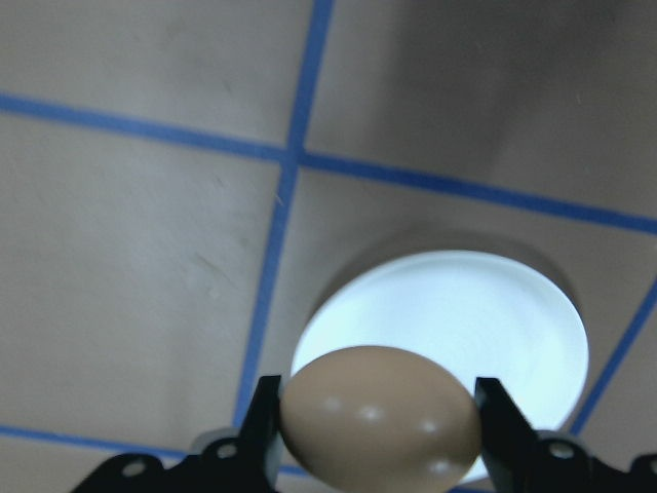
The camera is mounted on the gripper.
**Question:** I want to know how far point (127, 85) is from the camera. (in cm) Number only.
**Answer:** 24.1

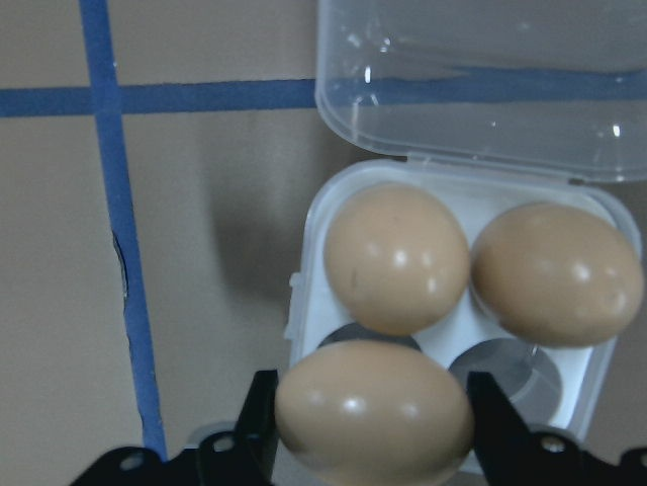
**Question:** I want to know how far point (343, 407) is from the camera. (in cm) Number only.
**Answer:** 12.1

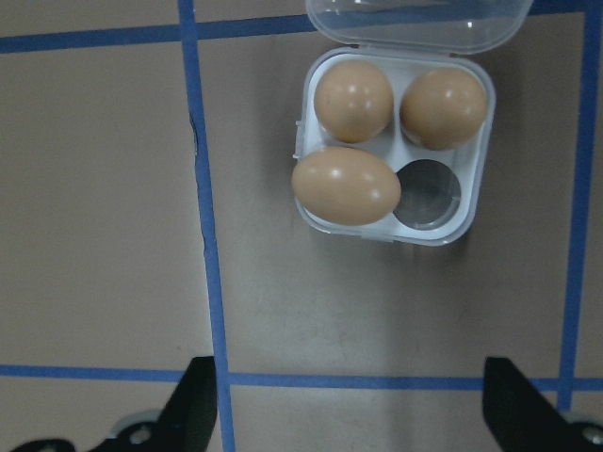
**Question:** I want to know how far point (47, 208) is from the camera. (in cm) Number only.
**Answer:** 30.8

